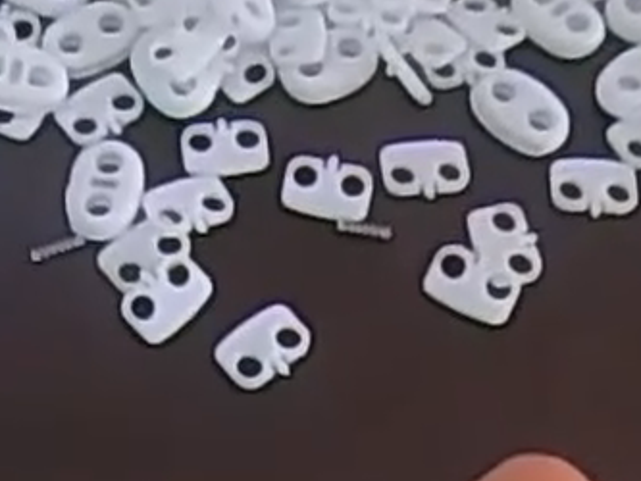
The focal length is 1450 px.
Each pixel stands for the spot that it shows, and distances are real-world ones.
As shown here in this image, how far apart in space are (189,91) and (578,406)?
105mm

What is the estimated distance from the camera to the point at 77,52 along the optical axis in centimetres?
31.5

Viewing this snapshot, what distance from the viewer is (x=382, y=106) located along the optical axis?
1.047ft

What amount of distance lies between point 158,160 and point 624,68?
10.4 cm

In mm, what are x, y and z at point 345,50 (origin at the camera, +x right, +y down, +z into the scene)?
(5, -41, 320)

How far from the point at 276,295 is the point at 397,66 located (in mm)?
61

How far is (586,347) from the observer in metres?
0.30

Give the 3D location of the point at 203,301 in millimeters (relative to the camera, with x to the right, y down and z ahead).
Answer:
(-24, 12, 294)

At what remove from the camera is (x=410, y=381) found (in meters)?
0.29

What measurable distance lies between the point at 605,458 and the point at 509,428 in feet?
0.06

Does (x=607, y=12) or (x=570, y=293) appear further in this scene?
(x=607, y=12)

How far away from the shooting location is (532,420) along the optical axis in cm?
29.0

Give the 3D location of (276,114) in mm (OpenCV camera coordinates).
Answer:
(-10, -27, 317)

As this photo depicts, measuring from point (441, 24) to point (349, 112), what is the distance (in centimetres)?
3.1

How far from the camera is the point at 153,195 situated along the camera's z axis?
0.30 m

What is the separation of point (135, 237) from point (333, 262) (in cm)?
4.1

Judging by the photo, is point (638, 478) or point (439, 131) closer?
point (638, 478)

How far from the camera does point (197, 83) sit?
312 millimetres

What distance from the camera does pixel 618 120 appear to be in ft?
1.06

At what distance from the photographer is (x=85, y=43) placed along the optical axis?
0.32m
